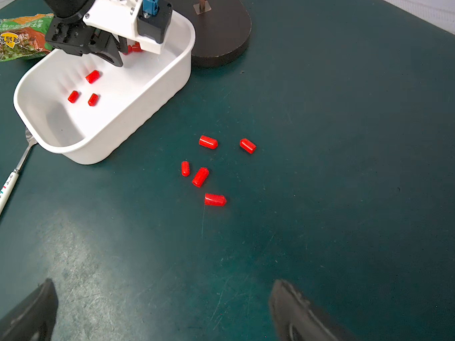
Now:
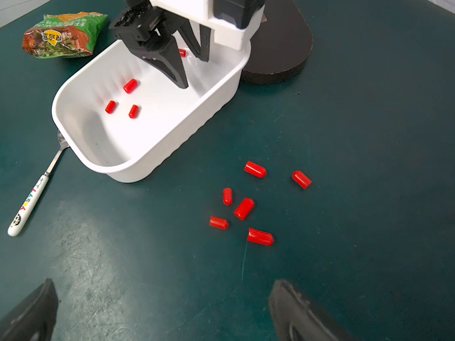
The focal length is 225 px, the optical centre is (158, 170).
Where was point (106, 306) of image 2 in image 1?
[83, 281]
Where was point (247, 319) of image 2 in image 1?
[207, 270]
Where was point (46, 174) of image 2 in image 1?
[15, 171]
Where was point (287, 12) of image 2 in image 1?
[228, 0]
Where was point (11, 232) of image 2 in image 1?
out of view
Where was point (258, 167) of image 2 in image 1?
[210, 140]
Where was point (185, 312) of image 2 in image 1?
[154, 274]
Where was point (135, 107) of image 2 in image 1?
[94, 95]
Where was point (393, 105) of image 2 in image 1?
[321, 73]
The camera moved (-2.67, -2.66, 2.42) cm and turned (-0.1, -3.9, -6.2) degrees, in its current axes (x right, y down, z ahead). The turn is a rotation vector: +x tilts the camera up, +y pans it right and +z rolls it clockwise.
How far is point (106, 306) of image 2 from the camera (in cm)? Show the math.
In image 1: (83, 281)
Lens distortion: small, but non-square pixels can throw off triangulation
Depth by eye ≈ 24.5 cm
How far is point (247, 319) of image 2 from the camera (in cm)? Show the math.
In image 1: (207, 270)
Lens distortion: small, but non-square pixels can throw off triangulation
Depth by eye ≈ 21.8 cm
